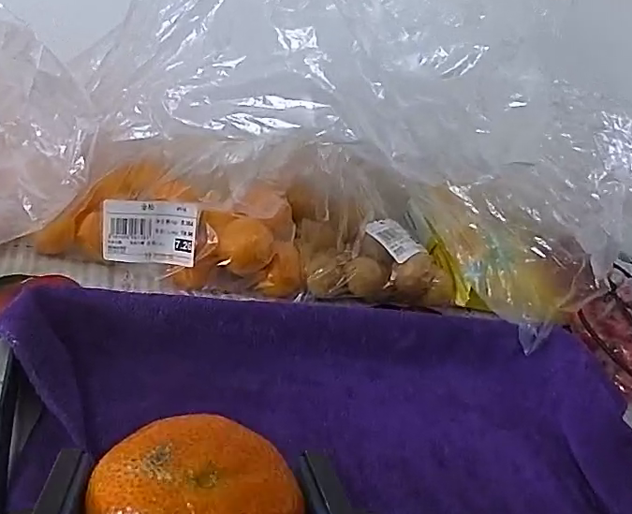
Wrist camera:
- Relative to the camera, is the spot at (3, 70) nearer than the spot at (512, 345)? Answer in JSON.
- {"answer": true}
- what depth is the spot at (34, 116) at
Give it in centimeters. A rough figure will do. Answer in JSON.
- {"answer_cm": 20}
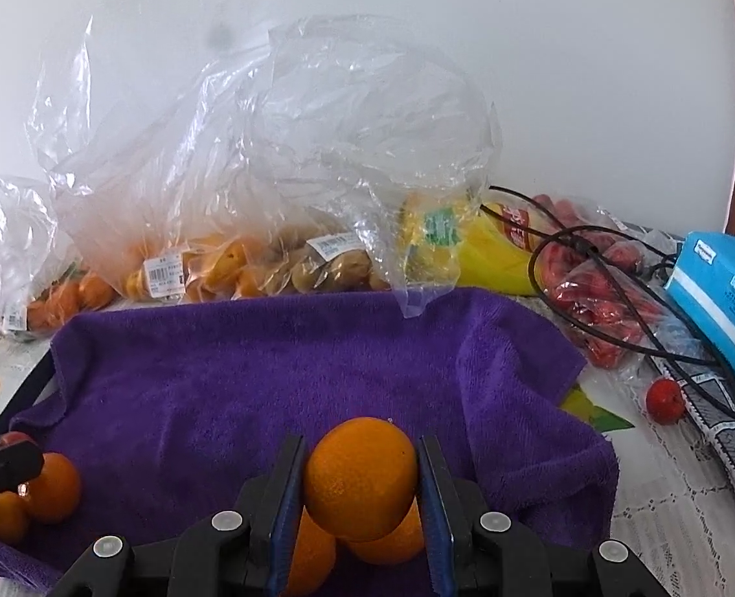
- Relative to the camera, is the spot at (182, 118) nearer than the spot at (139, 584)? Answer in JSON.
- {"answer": false}
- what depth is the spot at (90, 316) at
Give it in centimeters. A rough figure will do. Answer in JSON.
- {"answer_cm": 27}
